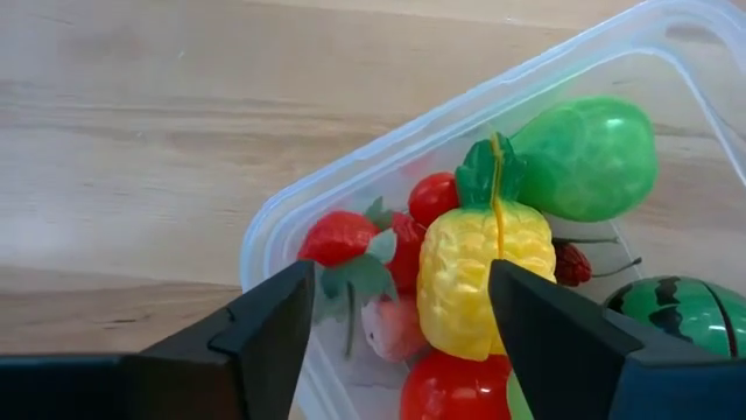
- If this photo were rotated 180 degrees, which side of the green pear would the strawberry at (x=339, y=237) be on: left or right?
A: right B: left
- A: right
- Which word should go in the gap of 'in real life, the green pear is ___ than the strawberry at (x=339, y=237)', smaller or bigger?
A: smaller B: bigger
- B: bigger
- Which direction, left or right, is a sideways-moving arm going if it passes over the striped melon before the strawberry at (x=339, y=237)?
A: right B: left
- B: left
- Scanning this image right to left, as in Arabic, would you reach the green pear before or after the centre?
A: after B: before
- B: before
- For someone being photographed and looking back at this camera, is the striped melon on their left or right?
A: left B: right
- A: left
- Would the green pear take up more room on the table than the strawberry at (x=339, y=237)?
A: yes B: no
- A: yes
